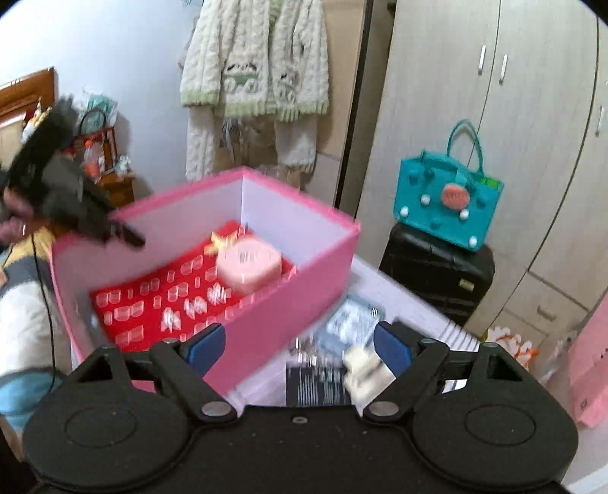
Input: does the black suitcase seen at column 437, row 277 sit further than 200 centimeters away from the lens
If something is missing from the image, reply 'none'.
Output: nope
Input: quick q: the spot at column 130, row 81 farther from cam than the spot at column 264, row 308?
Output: yep
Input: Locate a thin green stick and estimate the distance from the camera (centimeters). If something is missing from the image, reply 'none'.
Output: none
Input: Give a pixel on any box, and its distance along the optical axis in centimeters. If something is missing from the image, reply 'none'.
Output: column 285, row 300, 23.9 centimeters
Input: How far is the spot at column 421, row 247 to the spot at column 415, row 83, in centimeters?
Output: about 54.9 centimeters
